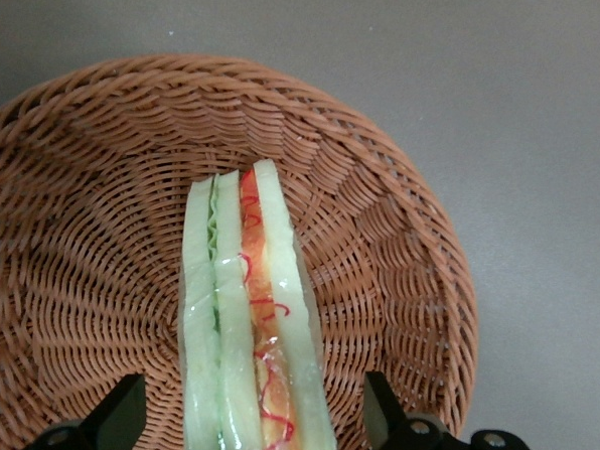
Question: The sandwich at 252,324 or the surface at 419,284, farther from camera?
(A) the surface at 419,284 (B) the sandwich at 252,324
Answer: A

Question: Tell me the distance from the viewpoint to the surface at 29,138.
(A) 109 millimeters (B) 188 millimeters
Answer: B

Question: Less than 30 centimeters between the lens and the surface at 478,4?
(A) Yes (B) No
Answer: A

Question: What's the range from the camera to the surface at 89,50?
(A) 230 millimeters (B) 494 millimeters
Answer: A

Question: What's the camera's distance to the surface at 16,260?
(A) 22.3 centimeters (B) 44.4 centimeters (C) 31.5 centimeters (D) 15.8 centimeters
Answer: A

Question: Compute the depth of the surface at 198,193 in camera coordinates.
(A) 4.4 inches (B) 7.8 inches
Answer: B

